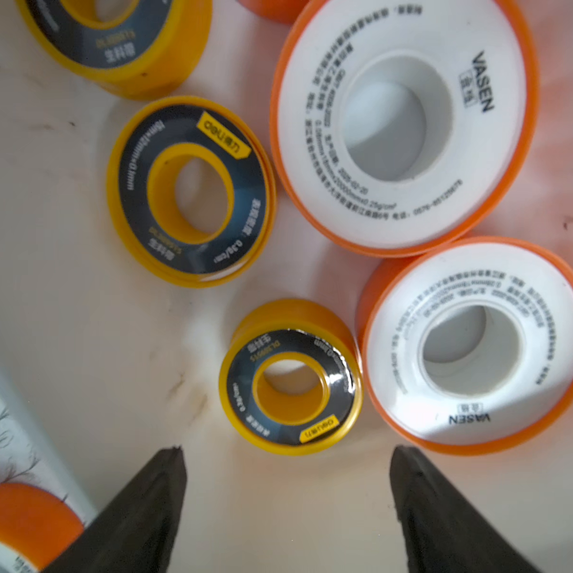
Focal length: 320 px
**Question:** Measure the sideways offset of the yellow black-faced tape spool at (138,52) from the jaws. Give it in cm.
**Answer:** left by 5 cm

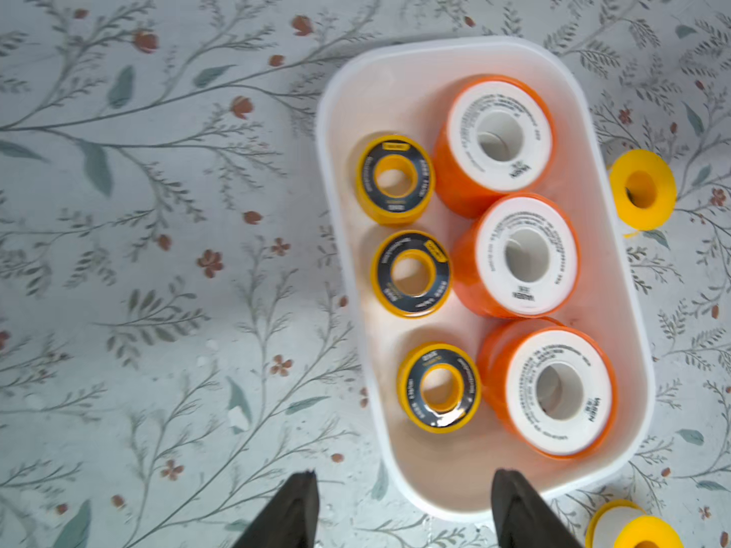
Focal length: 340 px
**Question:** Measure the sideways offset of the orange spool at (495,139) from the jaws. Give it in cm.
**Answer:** right by 5 cm

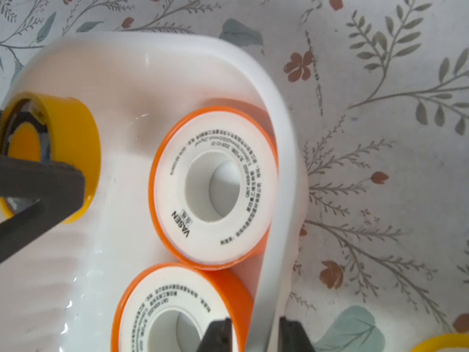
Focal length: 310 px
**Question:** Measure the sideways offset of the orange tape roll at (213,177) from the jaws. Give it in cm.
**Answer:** left by 2 cm

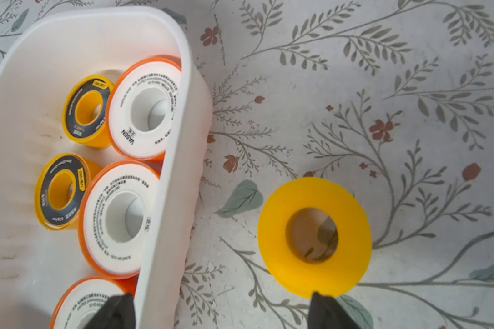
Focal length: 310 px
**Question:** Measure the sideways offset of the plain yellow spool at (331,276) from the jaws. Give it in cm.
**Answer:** right by 6 cm

